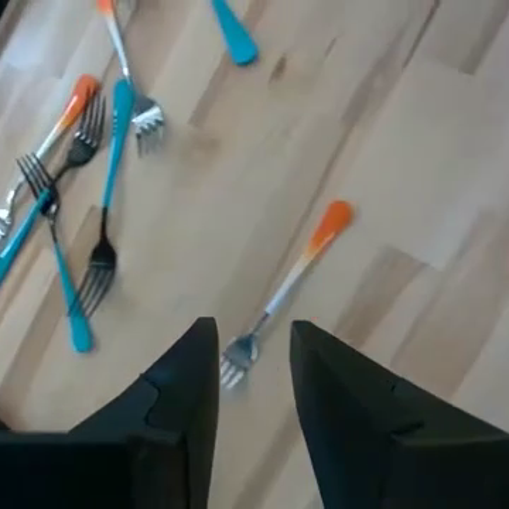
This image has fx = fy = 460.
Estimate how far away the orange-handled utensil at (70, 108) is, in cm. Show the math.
Actual span ≈ 8.4 cm
Endpoints: (39, 157), (92, 77)
Span in pixels = √((92 - 39)² + (157 - 77)²) = 96 px
Depth = focal length · actual span / span in pixels = 460 · 8.4 / 96 = 40.2 cm
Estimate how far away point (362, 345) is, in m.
0.317
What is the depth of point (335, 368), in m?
0.079
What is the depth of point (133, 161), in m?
0.380
